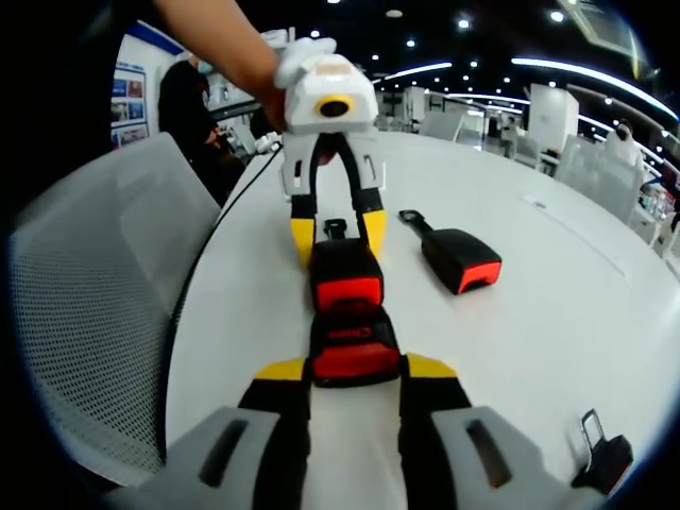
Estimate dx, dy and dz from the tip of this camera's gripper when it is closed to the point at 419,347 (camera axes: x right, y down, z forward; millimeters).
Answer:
(43, -4, 8)

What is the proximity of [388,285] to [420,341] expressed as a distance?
2.31 inches

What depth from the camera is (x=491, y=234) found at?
0.797 ft

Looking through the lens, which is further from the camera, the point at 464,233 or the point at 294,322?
the point at 464,233

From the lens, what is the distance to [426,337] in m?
0.139

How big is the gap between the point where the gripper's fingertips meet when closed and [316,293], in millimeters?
50

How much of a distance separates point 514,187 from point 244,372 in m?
0.625

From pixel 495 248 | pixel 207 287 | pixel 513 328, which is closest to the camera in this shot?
pixel 513 328

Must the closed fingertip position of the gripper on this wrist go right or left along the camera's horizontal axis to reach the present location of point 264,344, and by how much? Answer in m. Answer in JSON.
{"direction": "left", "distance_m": 0.062}

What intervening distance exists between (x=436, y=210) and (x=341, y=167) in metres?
0.311

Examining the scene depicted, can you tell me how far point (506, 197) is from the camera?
0.361 metres

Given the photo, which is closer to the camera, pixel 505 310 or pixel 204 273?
pixel 505 310

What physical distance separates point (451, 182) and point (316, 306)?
40.8 centimetres

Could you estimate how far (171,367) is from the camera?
0.387ft

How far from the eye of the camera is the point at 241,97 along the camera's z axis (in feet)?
5.629

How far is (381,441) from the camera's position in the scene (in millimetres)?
87

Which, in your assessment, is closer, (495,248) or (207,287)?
(207,287)

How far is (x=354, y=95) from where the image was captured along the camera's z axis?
130 millimetres

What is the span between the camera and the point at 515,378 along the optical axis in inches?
3.97

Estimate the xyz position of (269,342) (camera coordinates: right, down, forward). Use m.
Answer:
(-0.055, 0.058, 0.143)

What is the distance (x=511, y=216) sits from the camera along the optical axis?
287mm

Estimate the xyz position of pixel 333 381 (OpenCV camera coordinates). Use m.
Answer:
(-0.008, 0.064, 0.106)

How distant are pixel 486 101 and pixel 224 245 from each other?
7.019 m

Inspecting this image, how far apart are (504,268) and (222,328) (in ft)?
0.870

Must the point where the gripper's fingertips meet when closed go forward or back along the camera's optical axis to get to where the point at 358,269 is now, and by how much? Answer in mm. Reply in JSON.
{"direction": "forward", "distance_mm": 28}

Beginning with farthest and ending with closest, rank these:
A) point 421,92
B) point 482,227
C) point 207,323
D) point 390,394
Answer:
point 421,92
point 482,227
point 207,323
point 390,394

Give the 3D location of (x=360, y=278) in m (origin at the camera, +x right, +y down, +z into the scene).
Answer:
(0.008, 0.012, 0.144)
